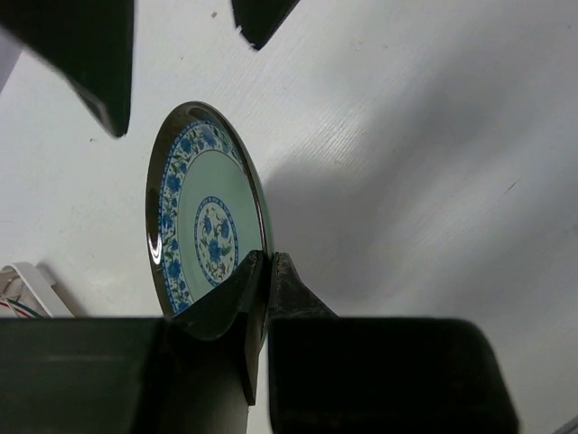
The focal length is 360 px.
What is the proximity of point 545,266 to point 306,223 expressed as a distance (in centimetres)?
19.9

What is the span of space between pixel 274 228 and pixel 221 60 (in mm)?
181

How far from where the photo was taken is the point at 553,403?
0.281 meters

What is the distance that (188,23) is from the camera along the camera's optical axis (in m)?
0.374

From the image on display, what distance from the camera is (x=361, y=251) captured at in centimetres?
32.6

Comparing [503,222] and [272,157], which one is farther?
[272,157]

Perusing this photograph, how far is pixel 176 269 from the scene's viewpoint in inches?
8.56

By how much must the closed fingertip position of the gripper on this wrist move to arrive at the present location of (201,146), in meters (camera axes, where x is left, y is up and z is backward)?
(0.038, 0.057, -0.043)

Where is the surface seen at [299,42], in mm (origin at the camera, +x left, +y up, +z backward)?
(-16, 169, -335)

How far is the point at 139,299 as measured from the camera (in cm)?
41.3

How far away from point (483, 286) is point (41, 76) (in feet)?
1.818

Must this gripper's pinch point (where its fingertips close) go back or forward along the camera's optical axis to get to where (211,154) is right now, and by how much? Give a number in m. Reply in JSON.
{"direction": "forward", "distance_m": 0.037}

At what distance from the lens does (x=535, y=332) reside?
0.928 feet

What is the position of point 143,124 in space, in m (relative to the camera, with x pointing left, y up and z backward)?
(0.157, 0.108, -0.399)

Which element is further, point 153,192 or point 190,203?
point 153,192

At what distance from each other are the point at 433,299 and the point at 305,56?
251 mm

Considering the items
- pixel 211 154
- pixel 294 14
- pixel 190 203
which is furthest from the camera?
pixel 294 14

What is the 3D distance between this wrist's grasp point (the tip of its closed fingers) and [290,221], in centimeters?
19.9

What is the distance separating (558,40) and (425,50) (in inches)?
3.71

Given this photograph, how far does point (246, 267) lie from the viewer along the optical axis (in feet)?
0.398

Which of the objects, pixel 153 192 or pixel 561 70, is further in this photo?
pixel 561 70

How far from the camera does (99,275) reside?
1.416 feet

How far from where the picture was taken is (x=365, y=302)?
327 millimetres

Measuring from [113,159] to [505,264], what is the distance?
417mm

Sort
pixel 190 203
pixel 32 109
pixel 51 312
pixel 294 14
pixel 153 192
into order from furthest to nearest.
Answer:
pixel 32 109 → pixel 51 312 → pixel 294 14 → pixel 153 192 → pixel 190 203

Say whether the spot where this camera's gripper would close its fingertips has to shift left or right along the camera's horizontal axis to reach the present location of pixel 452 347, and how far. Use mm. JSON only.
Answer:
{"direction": "right", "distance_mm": 21}

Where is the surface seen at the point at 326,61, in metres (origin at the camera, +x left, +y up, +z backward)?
(-0.041, 0.148, -0.328)
